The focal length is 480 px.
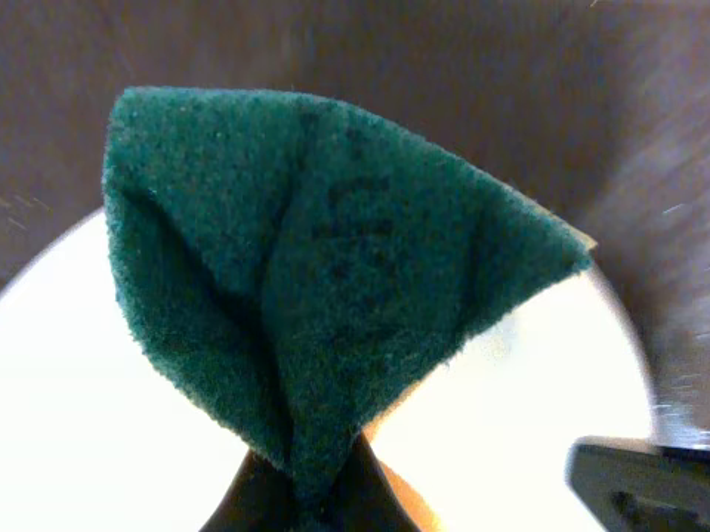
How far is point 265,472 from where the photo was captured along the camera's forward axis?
69mm

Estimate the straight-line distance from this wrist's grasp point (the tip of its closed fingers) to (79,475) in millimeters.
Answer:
73

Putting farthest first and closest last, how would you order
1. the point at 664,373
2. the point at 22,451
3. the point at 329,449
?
the point at 664,373 > the point at 22,451 > the point at 329,449

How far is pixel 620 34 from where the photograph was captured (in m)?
0.149

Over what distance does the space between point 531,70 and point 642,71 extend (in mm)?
37

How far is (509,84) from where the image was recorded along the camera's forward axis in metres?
0.141

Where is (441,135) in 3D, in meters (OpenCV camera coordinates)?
(0.024, -0.037, 0.137)

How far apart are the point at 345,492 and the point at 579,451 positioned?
11.6 cm

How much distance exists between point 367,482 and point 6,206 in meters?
0.107

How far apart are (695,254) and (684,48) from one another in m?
0.065

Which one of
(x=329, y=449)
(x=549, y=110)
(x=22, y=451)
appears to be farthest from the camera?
(x=549, y=110)

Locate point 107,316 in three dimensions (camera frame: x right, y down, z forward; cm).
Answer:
(-6.4, 1.3, 11.8)

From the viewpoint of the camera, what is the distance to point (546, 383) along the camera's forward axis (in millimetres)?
154

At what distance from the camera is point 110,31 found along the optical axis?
11.3 centimetres

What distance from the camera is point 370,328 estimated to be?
7.6 centimetres

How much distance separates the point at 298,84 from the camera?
0.412 feet

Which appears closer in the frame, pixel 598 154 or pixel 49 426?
pixel 49 426

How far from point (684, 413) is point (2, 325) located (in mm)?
209

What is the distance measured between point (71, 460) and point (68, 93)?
9.4 cm

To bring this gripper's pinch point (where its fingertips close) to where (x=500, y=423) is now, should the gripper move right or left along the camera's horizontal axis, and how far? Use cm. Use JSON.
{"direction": "right", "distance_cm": 5.4}

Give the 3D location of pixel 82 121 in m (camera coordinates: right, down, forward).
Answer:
(-0.067, -0.036, 0.113)

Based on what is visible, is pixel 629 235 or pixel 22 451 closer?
pixel 22 451

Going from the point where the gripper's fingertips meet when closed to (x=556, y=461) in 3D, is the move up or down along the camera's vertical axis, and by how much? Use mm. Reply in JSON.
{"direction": "down", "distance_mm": 29}

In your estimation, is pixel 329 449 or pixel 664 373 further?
pixel 664 373

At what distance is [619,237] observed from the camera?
0.511 feet

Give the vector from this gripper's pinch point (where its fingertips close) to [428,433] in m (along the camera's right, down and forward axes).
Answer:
(0.031, 0.018, 0.055)

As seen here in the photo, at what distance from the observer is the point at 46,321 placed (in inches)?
4.51
